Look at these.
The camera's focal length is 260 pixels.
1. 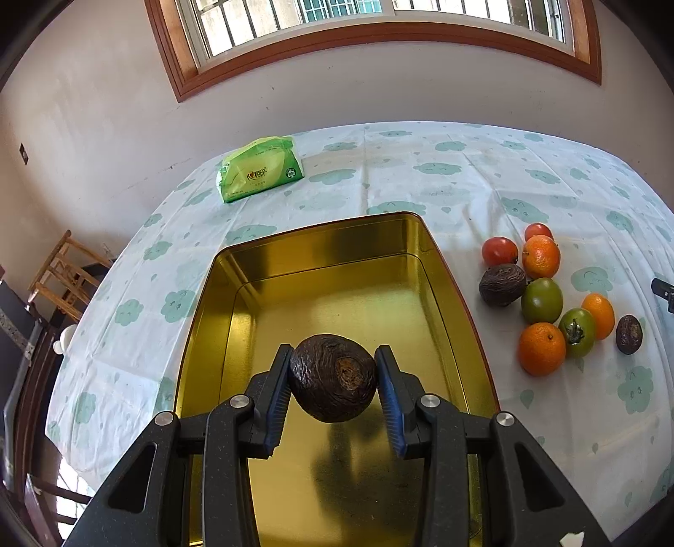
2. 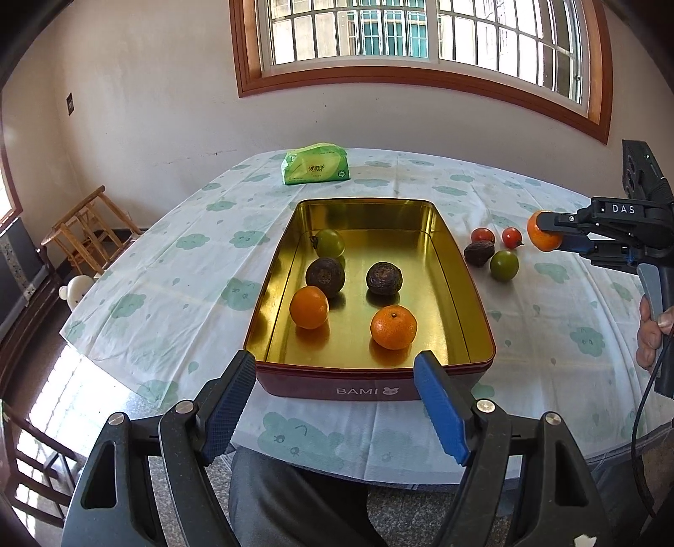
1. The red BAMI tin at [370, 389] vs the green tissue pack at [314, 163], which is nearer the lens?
The red BAMI tin
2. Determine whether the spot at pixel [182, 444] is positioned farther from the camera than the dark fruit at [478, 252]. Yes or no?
No
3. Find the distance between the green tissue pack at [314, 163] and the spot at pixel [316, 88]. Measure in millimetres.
Approximately 566 mm
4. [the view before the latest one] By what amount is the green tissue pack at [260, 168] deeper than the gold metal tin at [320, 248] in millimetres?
Approximately 133 mm
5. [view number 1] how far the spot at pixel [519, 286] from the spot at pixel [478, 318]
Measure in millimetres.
Approximately 41 mm
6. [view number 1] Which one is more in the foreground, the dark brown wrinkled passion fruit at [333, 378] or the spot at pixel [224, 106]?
The dark brown wrinkled passion fruit at [333, 378]
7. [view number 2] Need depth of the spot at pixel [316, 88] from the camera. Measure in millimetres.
Approximately 756 mm
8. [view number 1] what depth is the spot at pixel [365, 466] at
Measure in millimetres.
Approximately 130 mm
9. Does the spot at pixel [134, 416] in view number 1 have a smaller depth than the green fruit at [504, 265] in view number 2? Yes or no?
Yes
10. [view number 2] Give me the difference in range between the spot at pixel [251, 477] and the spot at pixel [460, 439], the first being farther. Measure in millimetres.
Approximately 124 mm
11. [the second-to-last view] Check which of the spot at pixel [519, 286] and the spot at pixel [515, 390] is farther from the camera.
The spot at pixel [519, 286]
